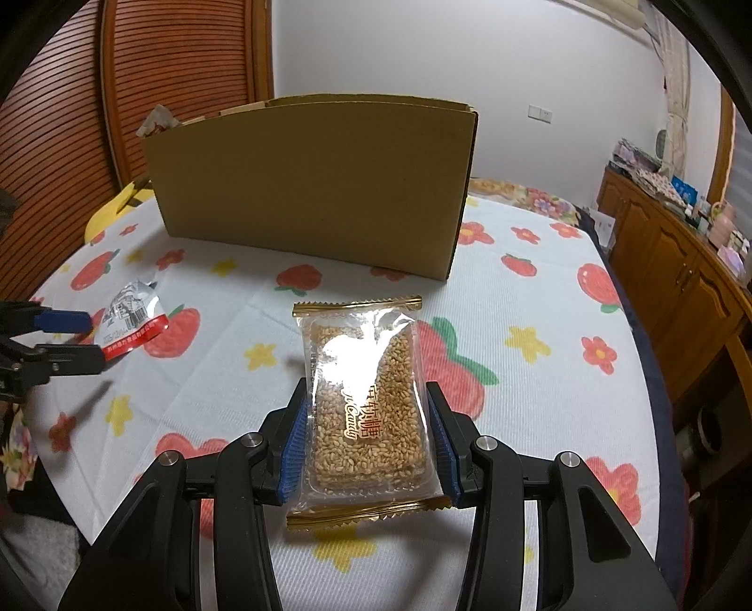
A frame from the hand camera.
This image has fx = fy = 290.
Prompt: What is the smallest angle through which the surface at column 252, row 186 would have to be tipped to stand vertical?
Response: approx. 3°

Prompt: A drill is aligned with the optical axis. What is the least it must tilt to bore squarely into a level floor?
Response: approx. 47°

